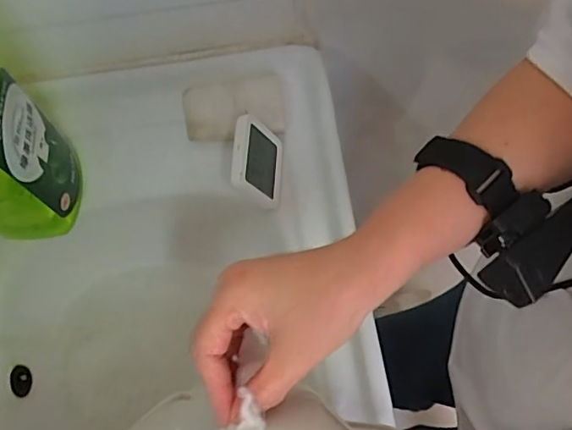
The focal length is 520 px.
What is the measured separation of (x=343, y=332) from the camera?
276mm

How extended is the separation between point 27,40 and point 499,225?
481mm

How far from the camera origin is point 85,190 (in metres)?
0.545

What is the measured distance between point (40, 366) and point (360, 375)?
33.5 cm

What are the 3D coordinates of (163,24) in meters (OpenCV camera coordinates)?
(-0.124, -0.193, 0.527)

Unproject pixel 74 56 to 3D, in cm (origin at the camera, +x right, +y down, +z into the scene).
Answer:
(-21.9, -16.5, 54.0)

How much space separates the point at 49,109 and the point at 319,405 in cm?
41.0

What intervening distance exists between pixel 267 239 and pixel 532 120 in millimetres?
343

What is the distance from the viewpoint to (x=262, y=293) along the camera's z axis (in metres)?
0.273

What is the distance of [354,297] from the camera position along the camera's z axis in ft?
0.899

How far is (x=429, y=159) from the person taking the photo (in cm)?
30.3

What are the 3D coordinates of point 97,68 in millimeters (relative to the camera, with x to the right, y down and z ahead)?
(-200, -155, 553)

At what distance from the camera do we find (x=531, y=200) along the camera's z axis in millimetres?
294

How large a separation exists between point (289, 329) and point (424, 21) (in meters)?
0.423

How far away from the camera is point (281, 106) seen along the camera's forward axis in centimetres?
54.2

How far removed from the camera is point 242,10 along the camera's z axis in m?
0.517

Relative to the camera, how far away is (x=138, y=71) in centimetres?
56.0

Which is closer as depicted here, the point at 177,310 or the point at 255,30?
the point at 255,30

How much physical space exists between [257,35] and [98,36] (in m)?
0.163
